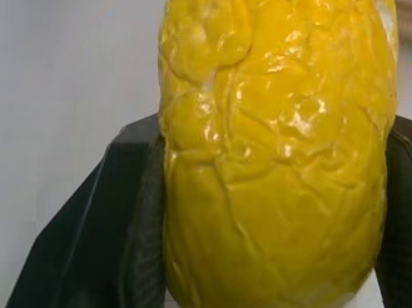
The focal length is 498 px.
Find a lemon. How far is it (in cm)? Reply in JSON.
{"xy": [274, 124], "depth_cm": 6.5}
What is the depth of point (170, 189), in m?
0.070
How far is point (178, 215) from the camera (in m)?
0.070
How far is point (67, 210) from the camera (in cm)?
6.3
